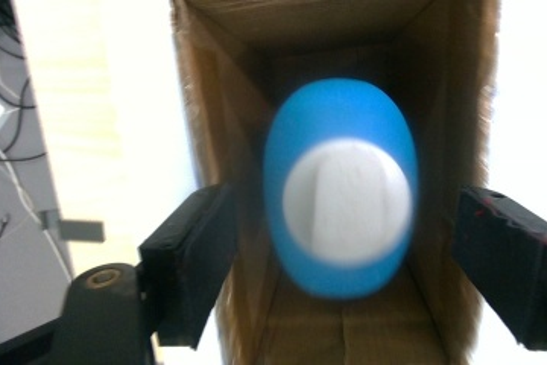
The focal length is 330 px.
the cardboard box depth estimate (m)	0.175
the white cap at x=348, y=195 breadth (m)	0.038
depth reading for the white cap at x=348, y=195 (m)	0.097
